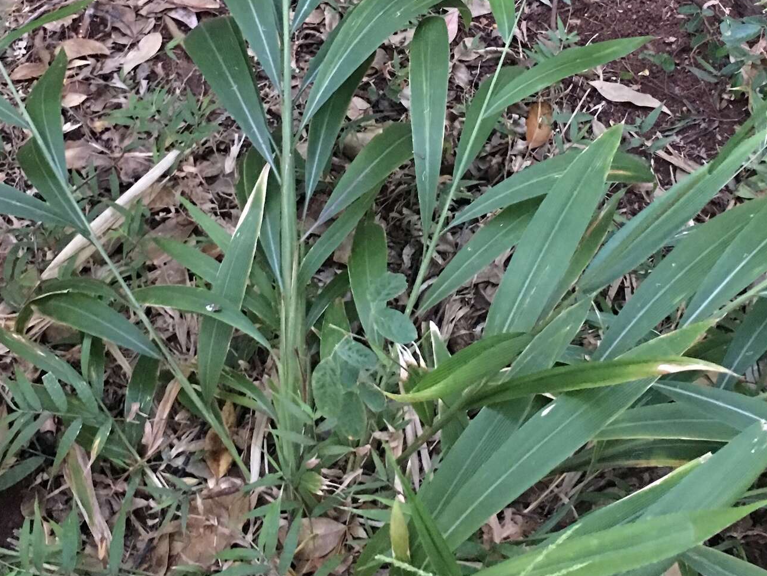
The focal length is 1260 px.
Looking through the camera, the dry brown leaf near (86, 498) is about one hundred eight centimetres away.
